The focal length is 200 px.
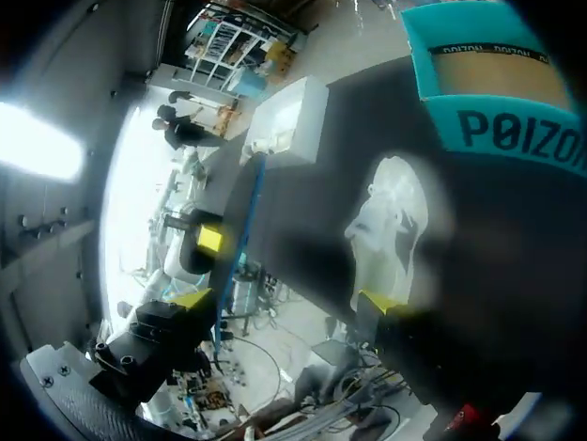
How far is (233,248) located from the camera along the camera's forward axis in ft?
0.61

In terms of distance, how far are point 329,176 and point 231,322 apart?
2.83 metres

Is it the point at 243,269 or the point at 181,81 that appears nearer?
the point at 243,269

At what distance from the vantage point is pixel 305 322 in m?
1.51

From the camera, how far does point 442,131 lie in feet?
0.76

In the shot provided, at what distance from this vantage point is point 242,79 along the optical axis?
2787 mm

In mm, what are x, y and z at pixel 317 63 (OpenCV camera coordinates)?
(327, -2003, 1941)

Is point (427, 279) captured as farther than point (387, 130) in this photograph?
No

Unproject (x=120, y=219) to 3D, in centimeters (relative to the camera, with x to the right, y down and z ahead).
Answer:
(-381.1, -2.8, 315.3)

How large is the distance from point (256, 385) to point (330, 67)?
158.56 inches

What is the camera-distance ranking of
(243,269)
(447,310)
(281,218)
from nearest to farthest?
(447,310), (281,218), (243,269)

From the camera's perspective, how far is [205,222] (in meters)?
0.29

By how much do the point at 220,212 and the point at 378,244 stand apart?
115.7 centimetres

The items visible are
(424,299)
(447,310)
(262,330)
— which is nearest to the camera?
(447,310)

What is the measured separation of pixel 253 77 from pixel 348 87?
3333mm

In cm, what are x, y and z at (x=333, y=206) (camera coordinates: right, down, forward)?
(10.3, -3.6, 49.9)

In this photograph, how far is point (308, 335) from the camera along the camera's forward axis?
4.773 feet

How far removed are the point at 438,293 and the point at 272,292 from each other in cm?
182.0

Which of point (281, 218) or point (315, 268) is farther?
point (281, 218)

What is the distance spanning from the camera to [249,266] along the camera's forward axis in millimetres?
2183

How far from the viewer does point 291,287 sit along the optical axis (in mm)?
580

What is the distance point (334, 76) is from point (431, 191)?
2033 mm

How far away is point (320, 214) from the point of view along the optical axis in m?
0.53
